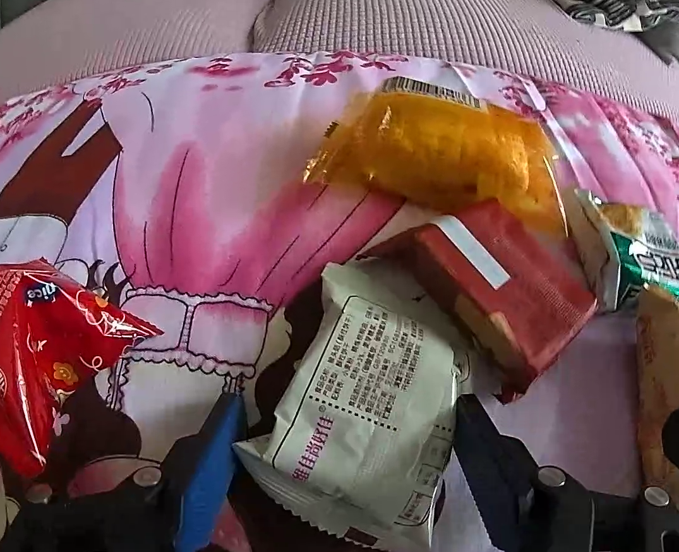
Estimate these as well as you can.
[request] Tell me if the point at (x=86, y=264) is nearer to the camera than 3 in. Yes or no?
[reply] no
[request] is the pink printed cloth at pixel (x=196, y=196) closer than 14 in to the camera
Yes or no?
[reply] yes
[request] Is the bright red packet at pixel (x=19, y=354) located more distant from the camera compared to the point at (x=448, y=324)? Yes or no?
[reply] no
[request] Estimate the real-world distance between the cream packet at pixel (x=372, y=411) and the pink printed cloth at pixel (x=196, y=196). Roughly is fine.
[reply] ~5 in
